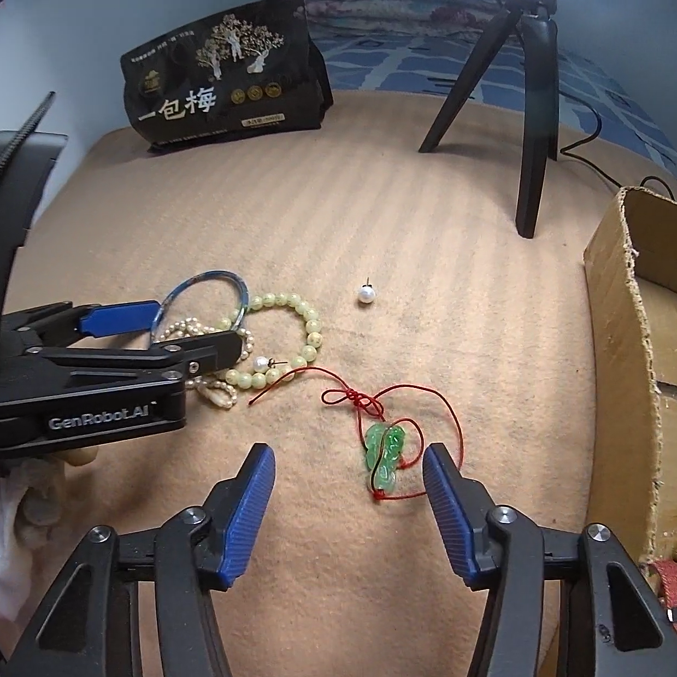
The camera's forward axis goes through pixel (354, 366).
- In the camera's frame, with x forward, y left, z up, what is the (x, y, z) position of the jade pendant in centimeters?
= [13.9, -1.9, -3.5]
